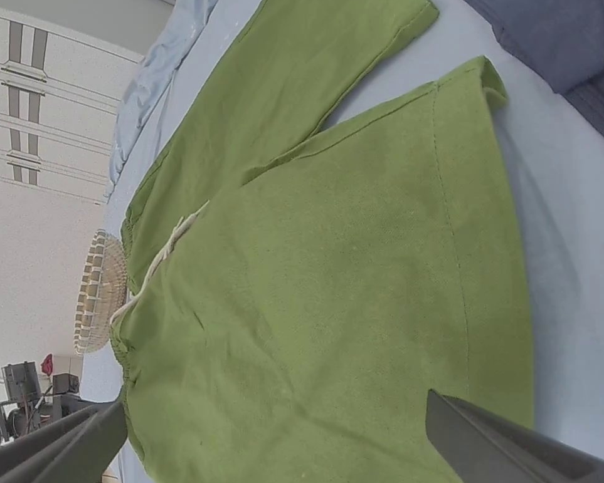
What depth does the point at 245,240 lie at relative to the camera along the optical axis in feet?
0.652

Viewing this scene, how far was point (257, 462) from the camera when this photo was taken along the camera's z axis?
0.176 m

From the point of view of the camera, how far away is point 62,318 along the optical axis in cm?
257.2

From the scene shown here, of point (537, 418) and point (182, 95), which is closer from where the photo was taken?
point (537, 418)

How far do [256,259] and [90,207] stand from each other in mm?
2834

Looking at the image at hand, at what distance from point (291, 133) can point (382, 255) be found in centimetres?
13.1

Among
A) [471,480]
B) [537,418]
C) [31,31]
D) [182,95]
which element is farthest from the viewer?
[31,31]

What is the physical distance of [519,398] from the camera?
8.9 centimetres

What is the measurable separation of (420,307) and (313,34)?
23.9 cm

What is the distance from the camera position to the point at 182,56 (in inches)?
26.52

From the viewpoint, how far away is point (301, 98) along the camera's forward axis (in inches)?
9.10

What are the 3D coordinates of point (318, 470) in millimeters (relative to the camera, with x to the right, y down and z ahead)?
(10, 113, 140)

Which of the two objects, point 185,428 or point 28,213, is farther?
point 28,213

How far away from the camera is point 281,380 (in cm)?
17.9

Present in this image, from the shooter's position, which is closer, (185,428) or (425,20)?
(425,20)

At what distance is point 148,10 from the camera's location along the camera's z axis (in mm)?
1307

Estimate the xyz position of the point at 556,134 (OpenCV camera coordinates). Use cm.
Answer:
(9.6, -4.0, 10.2)

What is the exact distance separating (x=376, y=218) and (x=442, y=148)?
0.038 metres

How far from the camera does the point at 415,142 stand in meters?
0.124

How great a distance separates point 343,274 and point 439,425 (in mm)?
75

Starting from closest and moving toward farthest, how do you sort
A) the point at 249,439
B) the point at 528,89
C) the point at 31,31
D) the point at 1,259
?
the point at 528,89 → the point at 249,439 → the point at 31,31 → the point at 1,259

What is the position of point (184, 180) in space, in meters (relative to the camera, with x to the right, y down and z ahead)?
(-0.136, -0.072, 0.360)

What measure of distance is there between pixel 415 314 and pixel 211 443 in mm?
189
